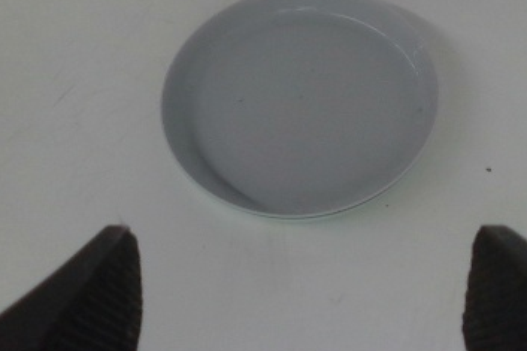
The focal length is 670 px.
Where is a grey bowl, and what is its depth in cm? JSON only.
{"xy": [300, 93], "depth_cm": 45.4}
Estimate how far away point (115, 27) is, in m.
0.52
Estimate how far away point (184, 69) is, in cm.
46.8
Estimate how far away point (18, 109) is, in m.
0.48
